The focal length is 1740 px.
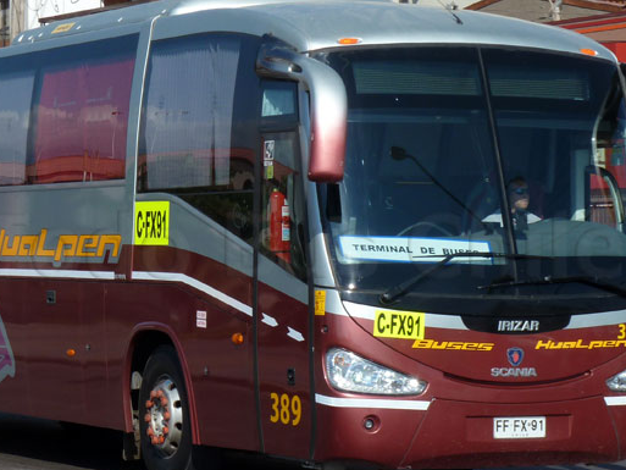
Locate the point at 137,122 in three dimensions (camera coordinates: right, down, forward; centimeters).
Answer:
(-129, -83, 1282)

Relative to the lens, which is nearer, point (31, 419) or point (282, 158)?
point (282, 158)

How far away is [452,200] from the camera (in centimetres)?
1080

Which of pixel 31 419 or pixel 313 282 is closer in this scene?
pixel 313 282

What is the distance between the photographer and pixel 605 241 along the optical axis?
11.2 m

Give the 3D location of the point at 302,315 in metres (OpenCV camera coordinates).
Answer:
(-0.07, 0.50, 10.81)

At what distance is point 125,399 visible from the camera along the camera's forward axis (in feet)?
42.3

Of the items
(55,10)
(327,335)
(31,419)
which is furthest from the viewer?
(55,10)

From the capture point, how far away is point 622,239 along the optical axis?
11.3m

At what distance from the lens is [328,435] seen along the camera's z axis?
10.6m

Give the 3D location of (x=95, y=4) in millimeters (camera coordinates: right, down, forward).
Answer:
(-8604, -9141, 68870)

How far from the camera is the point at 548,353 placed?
10843 millimetres

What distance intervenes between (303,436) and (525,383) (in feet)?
4.61

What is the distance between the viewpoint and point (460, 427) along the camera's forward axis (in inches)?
418

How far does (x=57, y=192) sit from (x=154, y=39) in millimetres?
1773

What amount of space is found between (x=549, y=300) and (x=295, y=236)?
5.32 feet

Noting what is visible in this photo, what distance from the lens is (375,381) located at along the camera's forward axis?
34.6 ft

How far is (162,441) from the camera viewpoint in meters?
12.5

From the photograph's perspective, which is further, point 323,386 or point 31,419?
point 31,419

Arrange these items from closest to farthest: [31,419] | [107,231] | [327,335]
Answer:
[327,335] < [107,231] < [31,419]

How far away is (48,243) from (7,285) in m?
0.83

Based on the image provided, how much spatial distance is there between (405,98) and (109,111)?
3100 millimetres

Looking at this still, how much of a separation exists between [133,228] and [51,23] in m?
2.89
